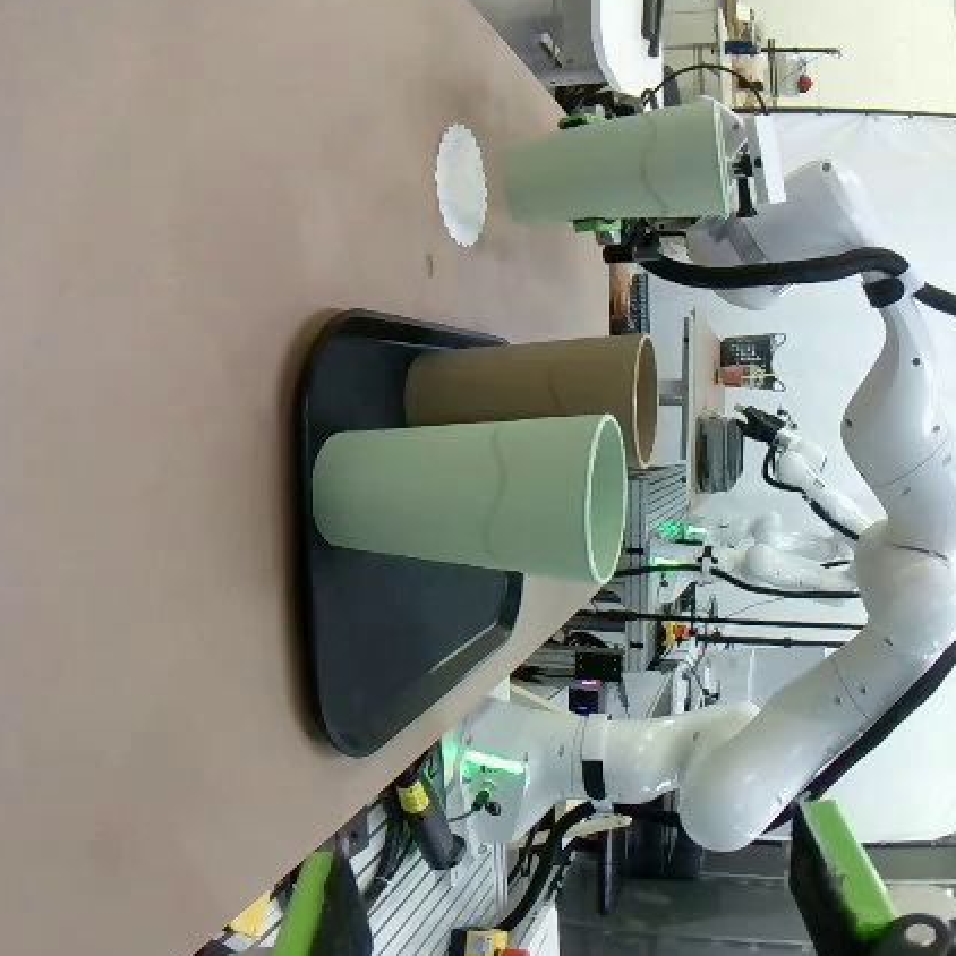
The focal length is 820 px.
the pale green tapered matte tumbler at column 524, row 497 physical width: 7cm
